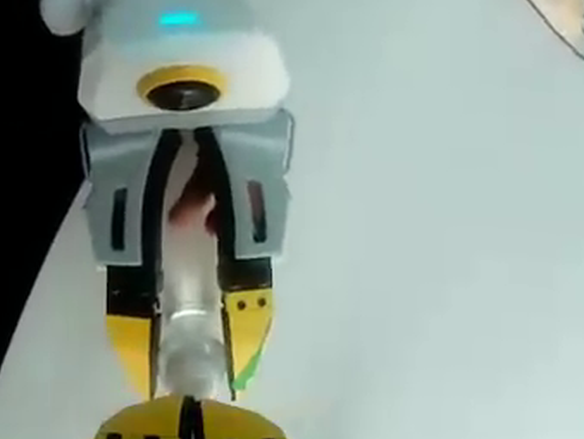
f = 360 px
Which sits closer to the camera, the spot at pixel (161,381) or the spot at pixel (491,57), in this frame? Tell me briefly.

The spot at pixel (161,381) sits closer.

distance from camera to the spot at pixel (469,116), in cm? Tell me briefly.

Its depth is about 27.6 centimeters.

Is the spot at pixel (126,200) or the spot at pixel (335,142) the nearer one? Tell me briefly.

The spot at pixel (126,200) is nearer the lens.

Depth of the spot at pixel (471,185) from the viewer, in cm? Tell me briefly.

Depth: 27.3 centimeters.

